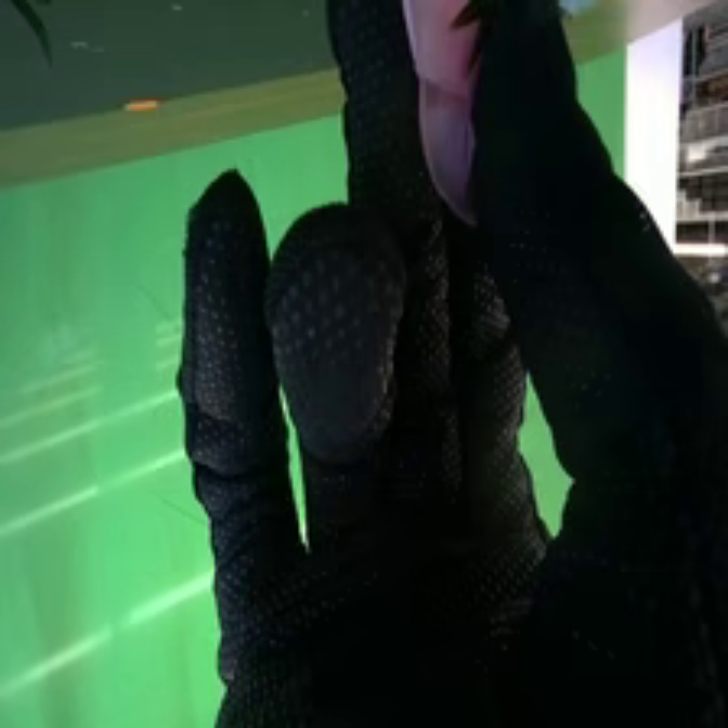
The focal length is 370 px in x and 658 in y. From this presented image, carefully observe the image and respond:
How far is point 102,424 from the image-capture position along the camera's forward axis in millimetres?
710

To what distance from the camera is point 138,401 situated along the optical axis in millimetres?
728

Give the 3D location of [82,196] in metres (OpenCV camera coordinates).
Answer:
(-0.511, -0.166, 0.653)

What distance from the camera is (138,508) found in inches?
29.55

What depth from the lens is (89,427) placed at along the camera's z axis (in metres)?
0.703

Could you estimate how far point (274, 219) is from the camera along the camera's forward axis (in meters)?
0.760

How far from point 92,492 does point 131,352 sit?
0.174 metres

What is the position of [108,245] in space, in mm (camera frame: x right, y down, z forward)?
(-481, -121, 677)

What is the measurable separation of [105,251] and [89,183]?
0.231ft

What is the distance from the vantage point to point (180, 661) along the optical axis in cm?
81.6

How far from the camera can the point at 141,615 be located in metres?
0.775

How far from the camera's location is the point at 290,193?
771 millimetres

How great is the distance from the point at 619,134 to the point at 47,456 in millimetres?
1454

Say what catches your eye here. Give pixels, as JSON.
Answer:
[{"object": "pink flower", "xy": [443, 105]}]

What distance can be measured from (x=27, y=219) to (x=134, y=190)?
0.166 metres
